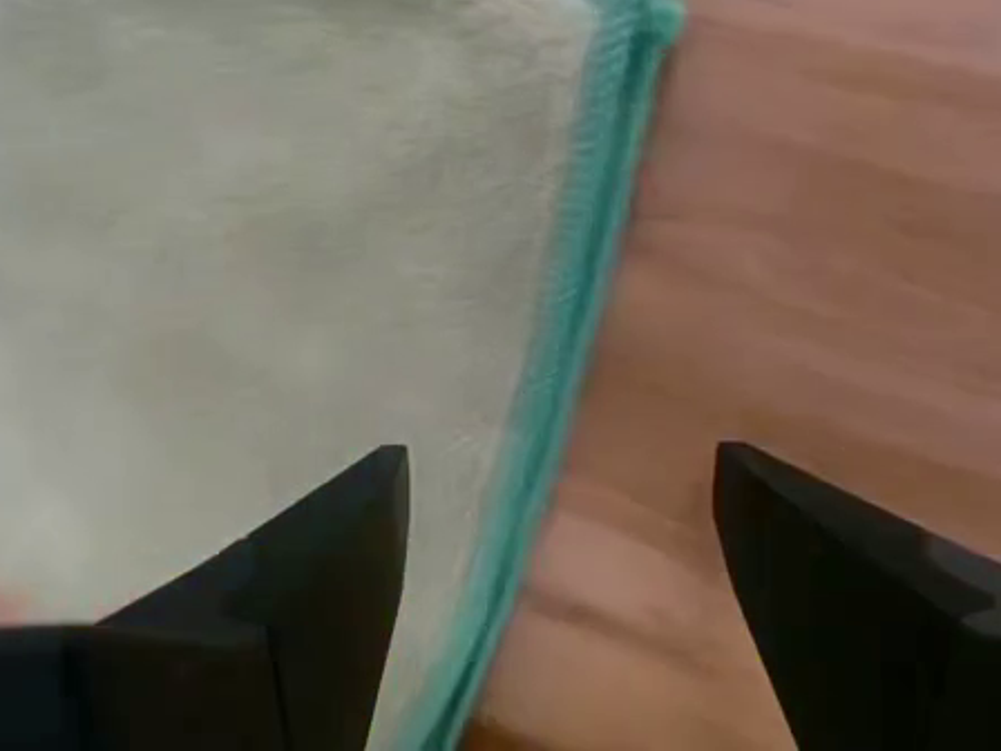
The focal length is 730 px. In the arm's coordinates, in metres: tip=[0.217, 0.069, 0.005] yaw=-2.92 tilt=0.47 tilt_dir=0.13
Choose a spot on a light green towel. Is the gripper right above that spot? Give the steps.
Light green towel: pixel (202, 188)
Going straight down, the gripper lands at: (608, 433)
Offset right in the image ≈ -0.084 m
Offset up in the image ≈ 0.037 m
Image right, in the arm's axes = (cos(yaw), sin(yaw)) = (cos(-2.92), sin(-2.92)) = (-0.976, -0.220)
Image up, in the arm's axes = (-sin(yaw), cos(yaw)) = (0.220, -0.976)
Move = offset right · image right + offset up · image up = -0.084 · (-0.976, -0.220) + 0.037 · (0.220, -0.976) = (0.090, -0.018) m
New position = tip + move = (0.217, 0.069) + (0.090, -0.018) = (0.307, 0.051) m
Distance to move = √(0.090² + (-0.018)²) = 0.092 m
Lined up (within 0.02 m)? 0.092 ≥ 0.02, so no
